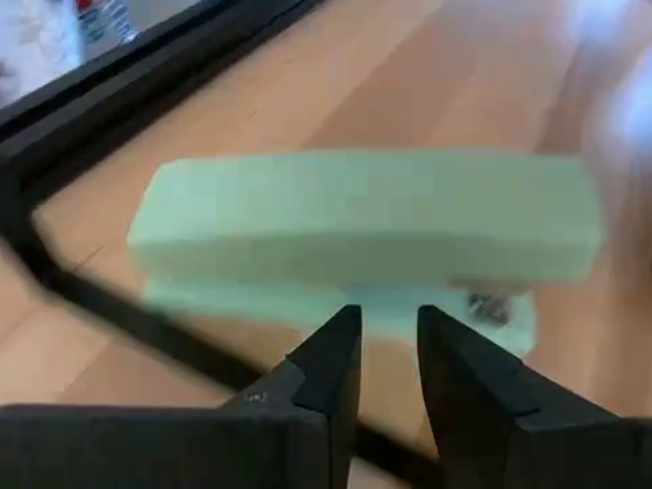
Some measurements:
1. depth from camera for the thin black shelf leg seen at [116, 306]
13.6 centimetres.
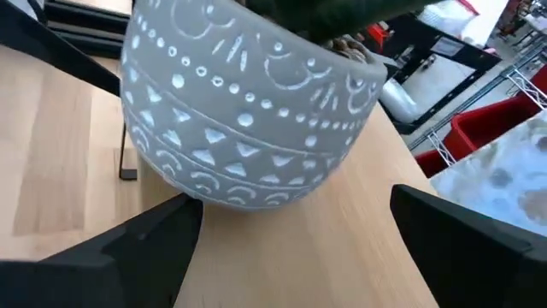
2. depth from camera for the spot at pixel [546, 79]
90.3 centimetres.
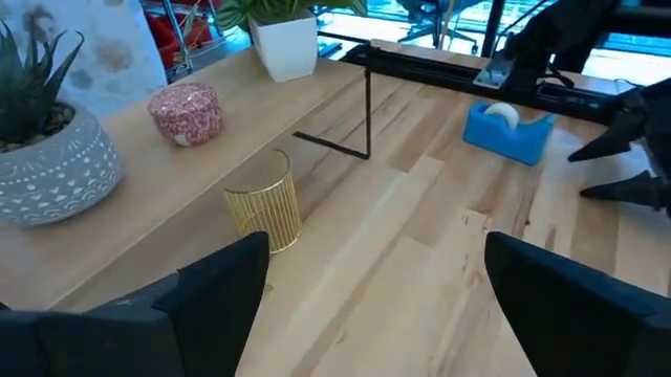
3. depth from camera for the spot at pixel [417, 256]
40.2 centimetres.
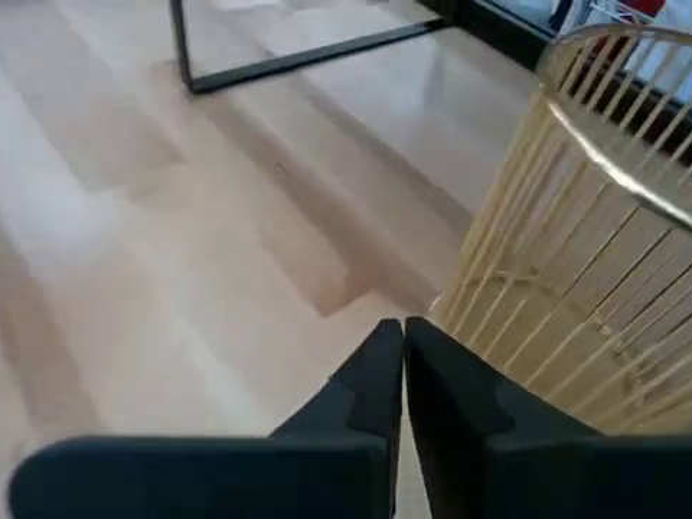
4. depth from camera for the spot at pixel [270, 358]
15.7 centimetres.
